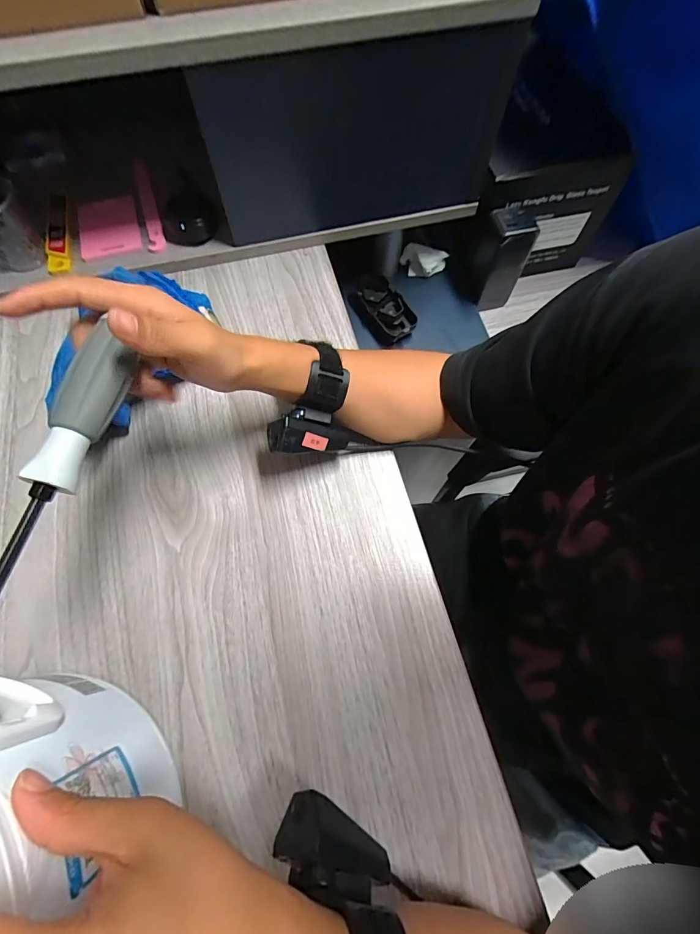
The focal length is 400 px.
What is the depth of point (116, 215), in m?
0.466
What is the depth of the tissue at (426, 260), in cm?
60.5
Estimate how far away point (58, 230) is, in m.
0.472
